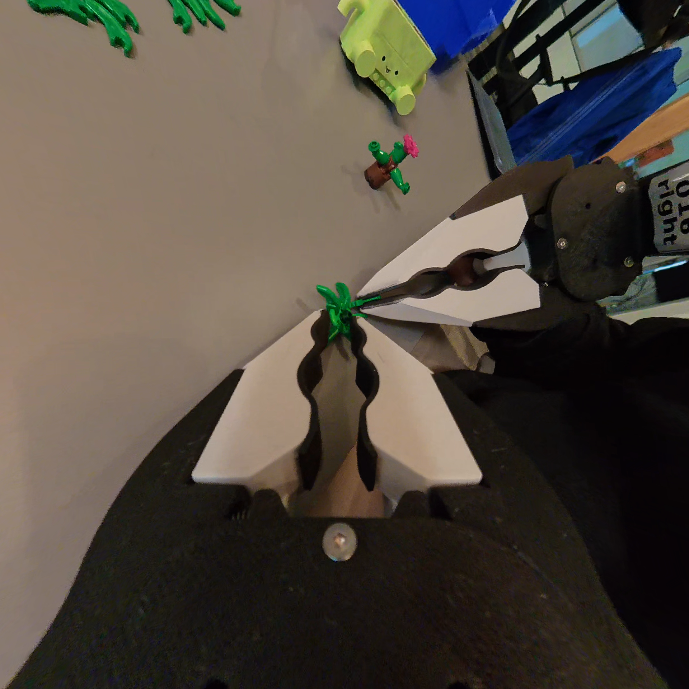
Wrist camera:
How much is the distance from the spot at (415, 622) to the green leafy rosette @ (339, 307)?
13.1cm.
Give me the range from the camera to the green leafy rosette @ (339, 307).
15.8cm.
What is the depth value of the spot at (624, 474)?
19.0cm.
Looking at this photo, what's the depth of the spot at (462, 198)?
33.4cm.
